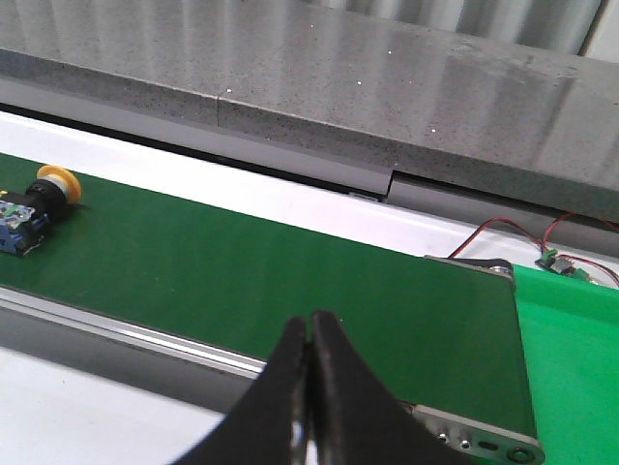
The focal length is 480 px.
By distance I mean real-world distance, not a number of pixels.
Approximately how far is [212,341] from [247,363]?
28mm

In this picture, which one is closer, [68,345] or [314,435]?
[314,435]

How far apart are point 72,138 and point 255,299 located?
1.403ft

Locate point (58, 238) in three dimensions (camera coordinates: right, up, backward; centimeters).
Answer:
(-19.8, -1.4, -38.4)

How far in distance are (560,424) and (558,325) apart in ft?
0.39

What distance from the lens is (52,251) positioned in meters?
0.37

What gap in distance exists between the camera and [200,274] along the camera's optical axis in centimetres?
36.8

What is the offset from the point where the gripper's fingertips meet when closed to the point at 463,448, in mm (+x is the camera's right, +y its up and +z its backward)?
(94, -108, -181)

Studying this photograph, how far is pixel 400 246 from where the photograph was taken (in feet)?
1.78

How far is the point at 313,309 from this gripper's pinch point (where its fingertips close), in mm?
240

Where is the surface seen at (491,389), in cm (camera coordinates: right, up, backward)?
(12.1, -11.0, -31.5)

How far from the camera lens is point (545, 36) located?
1.05 meters

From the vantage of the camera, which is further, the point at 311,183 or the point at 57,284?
the point at 311,183

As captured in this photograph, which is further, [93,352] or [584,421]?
[584,421]

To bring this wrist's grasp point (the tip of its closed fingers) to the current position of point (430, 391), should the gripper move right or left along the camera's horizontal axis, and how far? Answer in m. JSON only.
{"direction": "right", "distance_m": 0.077}

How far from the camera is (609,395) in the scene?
403 mm

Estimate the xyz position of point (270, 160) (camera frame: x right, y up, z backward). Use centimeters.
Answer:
(-4.7, 7.9, -61.9)

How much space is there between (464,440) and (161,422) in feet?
0.68

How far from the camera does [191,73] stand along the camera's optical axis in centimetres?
63.0

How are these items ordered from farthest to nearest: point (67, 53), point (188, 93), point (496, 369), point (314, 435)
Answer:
point (67, 53) → point (188, 93) → point (496, 369) → point (314, 435)

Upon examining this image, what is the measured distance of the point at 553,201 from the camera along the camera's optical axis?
21.30 inches

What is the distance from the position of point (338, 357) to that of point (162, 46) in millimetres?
707

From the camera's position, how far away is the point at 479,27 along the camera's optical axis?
3.475ft

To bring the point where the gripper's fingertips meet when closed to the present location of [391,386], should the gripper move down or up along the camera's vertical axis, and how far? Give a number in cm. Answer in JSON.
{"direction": "down", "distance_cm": 7.4}

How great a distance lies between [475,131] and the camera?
598mm

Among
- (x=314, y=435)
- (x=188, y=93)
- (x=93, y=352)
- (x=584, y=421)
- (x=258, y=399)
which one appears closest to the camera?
(x=258, y=399)

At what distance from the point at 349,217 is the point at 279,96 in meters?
0.18
